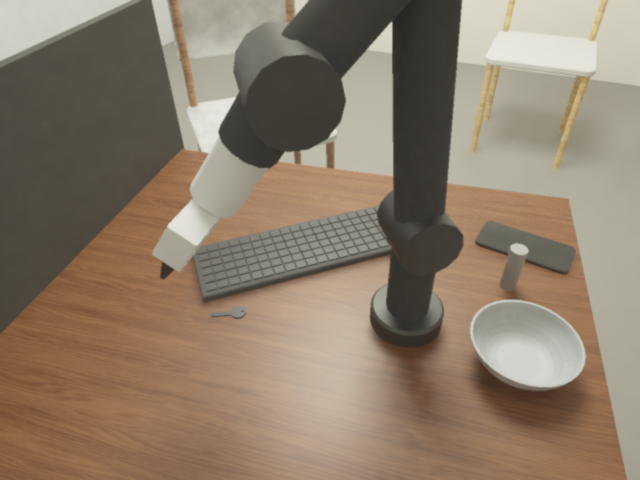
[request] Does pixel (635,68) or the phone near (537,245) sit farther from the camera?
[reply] pixel (635,68)
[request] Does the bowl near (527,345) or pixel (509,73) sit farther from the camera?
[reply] pixel (509,73)
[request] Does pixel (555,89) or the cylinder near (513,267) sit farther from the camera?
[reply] pixel (555,89)
